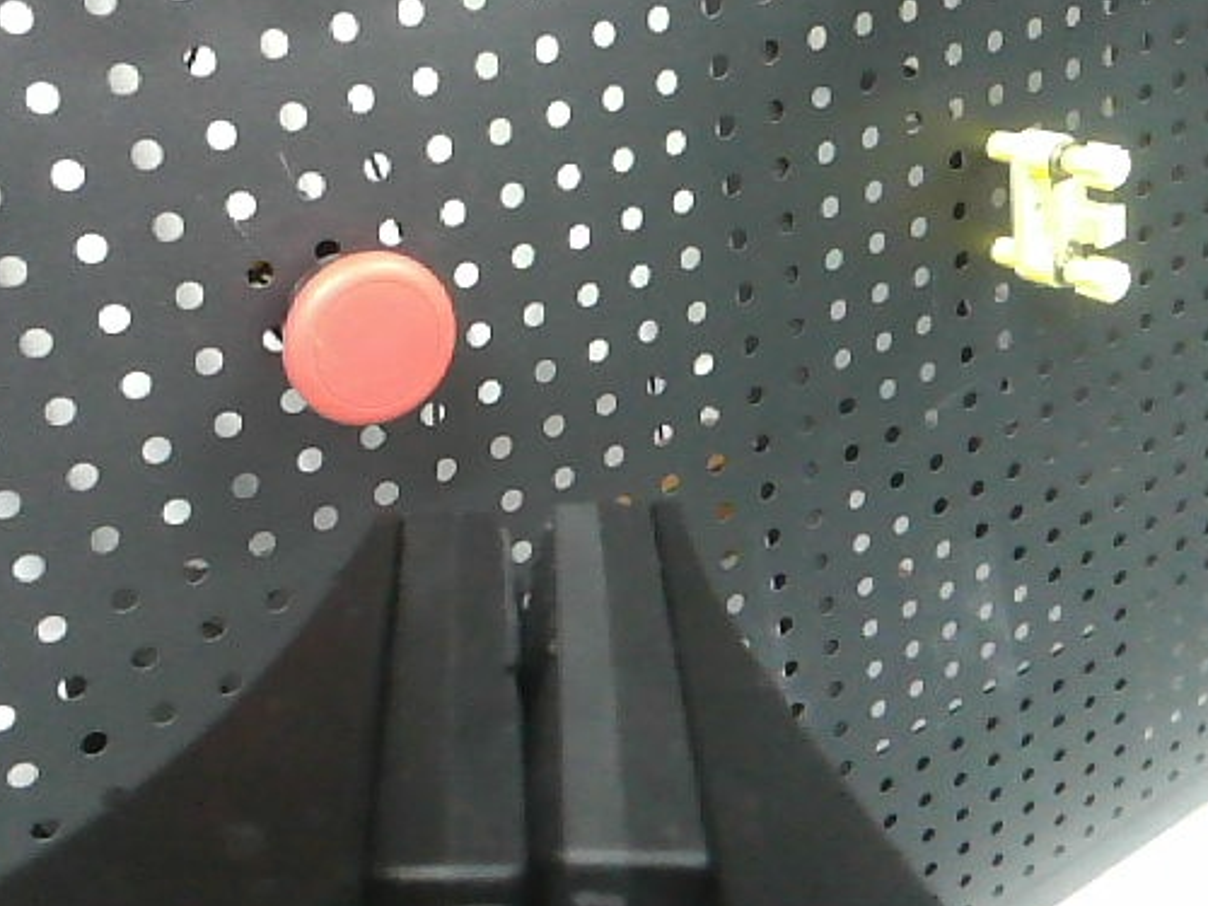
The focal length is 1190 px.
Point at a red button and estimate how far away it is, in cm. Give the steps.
Location: (370, 339)
Edge pixels: (370, 250), (370, 424)
Apparent size = 424 - 250 = 174 px
True size ~ 3.8 cm
Distance from the camera = focal length * true size / apparent size = 1190 * 3.8 / 174 = 26.0 cm
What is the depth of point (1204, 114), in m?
0.394
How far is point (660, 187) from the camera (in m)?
0.302
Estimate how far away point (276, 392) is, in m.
0.268
